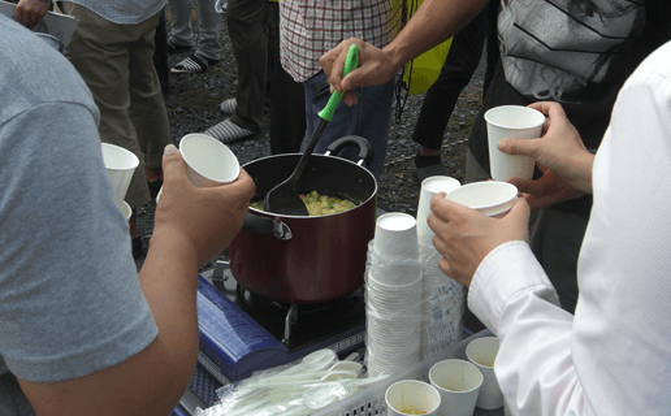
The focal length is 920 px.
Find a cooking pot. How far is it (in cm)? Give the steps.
Location: (308, 238)
Edge pixels: (267, 297), (363, 138)
Apparent size = sqrt((363 - 267)^2 + (297 - 138)^2) = 186 px
Actual size: about 26.4 cm
Distance = focal length * actual size / apparent size = 920 * 26.4 / 186 = 130.6 cm
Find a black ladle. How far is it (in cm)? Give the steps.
Location: (288, 189)
Edge pixels: (278, 212), (356, 48)
Apparent size = sqrt((356 - 278)^2 + (212 - 48)^2) = 182 px
Actual size: about 28.3 cm
Distance = focal length * actual size / apparent size = 920 * 28.3 / 182 = 143.1 cm
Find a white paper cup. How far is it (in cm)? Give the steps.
Location: (511, 130)
Edge pixels: (506, 180), (515, 105)
Apparent size = sqrt((515 - 506)^2 + (180 - 105)^2) = 76 px
Actual size: about 10.3 cm
Distance = focal length * actual size / apparent size = 920 * 10.3 / 76 = 124.7 cm
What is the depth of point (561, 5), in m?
1.337
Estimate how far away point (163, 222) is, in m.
1.026
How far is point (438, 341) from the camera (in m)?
1.246
